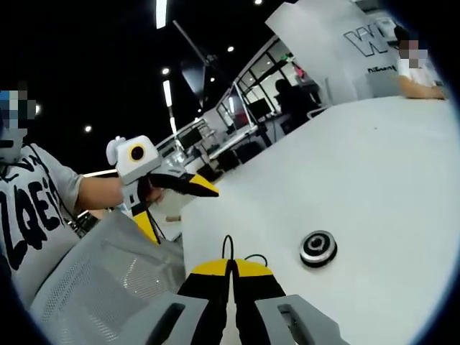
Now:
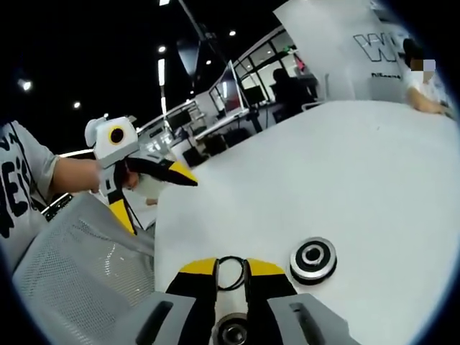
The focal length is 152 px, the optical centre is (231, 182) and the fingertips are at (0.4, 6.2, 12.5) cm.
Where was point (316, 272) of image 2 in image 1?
[320, 256]
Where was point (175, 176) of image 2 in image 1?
[197, 188]
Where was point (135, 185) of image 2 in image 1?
[158, 200]
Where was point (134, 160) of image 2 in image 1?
[156, 176]
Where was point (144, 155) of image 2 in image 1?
[166, 170]
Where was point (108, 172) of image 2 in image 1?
[131, 187]
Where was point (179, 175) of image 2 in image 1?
[200, 187]
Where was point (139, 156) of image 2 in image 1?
[161, 171]
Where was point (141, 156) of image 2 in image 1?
[162, 171]
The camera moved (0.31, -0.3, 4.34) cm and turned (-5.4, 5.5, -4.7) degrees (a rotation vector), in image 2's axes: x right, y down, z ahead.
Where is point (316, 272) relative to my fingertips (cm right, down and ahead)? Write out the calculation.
Same point in image 1: (320, 256)
Lens distortion: too large to triangulate
Depth: about 9.1 cm
Right of the camera: about 6.7 cm
Down from the camera: about 7.2 cm
Offset = (right, down, depth) - fingertips = (6.7, 7.2, 9.1) - (0.4, 6.2, 12.5) = (6.3, 1.0, -3.4) cm
Between the fingers? no
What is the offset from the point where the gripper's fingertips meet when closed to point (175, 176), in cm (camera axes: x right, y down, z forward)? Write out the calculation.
Same point in image 1: (197, 188)
Lens distortion: too large to triangulate
Depth: about 20.7 cm
Right of the camera: about -8.0 cm
Down from the camera: about -0.8 cm
Offset = (right, down, depth) - fingertips = (-8.0, -0.8, 20.7) - (0.4, 6.2, 12.5) = (-8.4, -7.0, 8.2) cm
Between the fingers? no
